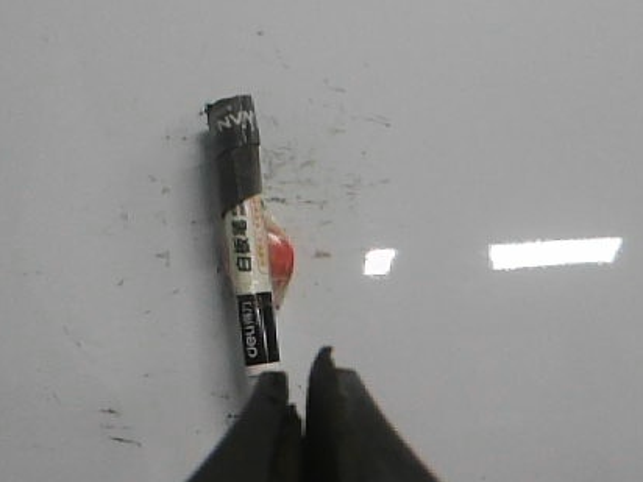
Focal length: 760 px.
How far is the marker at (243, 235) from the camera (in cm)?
30.8
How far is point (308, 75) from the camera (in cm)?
33.8
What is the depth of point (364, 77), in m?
0.339
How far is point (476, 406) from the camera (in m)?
0.329
